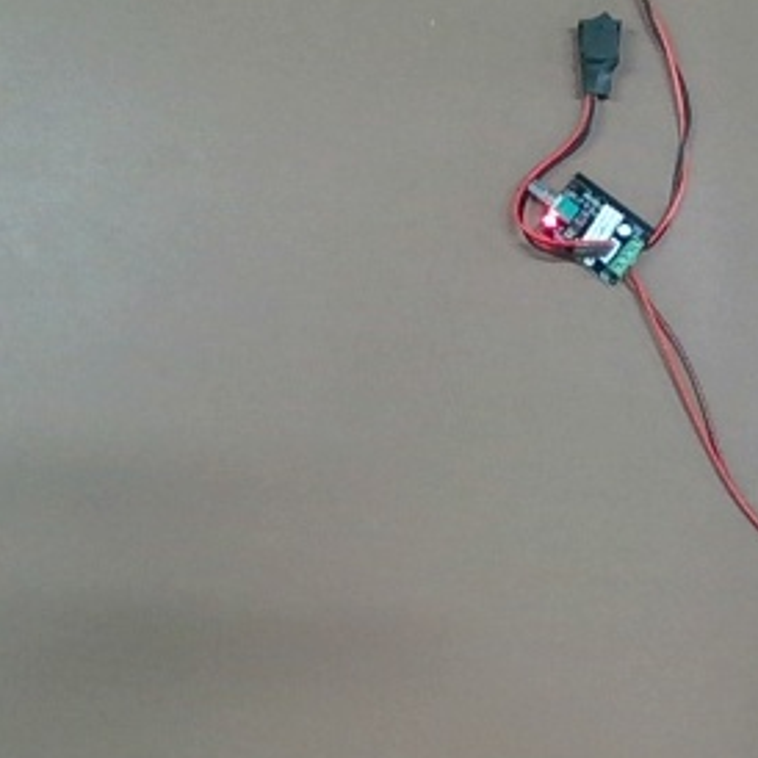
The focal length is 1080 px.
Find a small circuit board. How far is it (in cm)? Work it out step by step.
Location: (587, 217)
Endpoints: (558, 199), (635, 261)
Apparent span = √((635 - 558)² + (261 - 199)²) = 99 px
Actual span ≈ 5.0 cm
Depth = focal length · actual span / apparent span = 1080 · 5.0 / 99 = 54.5 cm
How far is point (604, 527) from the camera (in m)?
0.569
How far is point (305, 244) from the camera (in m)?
0.548
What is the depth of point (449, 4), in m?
0.532
